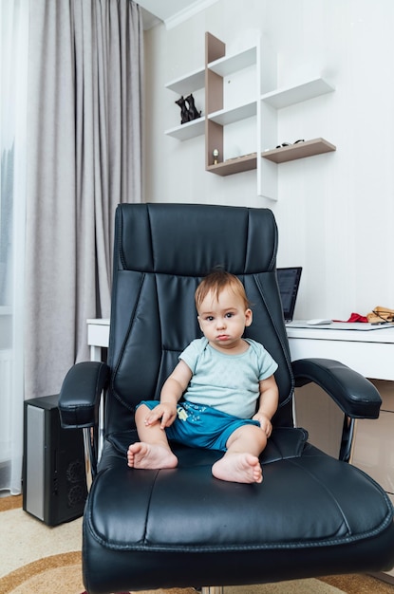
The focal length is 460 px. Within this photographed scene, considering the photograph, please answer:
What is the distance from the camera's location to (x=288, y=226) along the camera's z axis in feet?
6.75

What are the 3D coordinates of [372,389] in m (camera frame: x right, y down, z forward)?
(0.36, 0.19, 0.94)

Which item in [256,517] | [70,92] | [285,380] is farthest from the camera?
[70,92]

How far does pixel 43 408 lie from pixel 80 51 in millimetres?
1710

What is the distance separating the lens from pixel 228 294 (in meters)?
1.19

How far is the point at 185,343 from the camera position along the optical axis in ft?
4.34

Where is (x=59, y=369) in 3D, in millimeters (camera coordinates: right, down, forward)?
(-636, 335, 2105)

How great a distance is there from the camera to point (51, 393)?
6.81 ft

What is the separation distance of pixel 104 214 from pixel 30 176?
44 centimetres

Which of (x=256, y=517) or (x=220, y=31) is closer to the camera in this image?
(x=256, y=517)

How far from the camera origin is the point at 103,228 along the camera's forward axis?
2.30 meters

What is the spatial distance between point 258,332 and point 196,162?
1.42 meters

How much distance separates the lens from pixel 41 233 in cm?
207

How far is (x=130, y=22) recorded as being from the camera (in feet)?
8.21

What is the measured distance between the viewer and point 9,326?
6.61 ft

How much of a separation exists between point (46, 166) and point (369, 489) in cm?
187

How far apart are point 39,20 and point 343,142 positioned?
57.4 inches

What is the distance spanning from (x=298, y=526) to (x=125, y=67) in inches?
97.0

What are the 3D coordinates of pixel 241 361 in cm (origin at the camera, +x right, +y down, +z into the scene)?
(12, 17, 121)

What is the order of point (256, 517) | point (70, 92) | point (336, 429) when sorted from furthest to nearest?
point (70, 92)
point (336, 429)
point (256, 517)

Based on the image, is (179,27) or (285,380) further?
(179,27)

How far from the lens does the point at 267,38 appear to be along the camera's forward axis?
2.14 metres
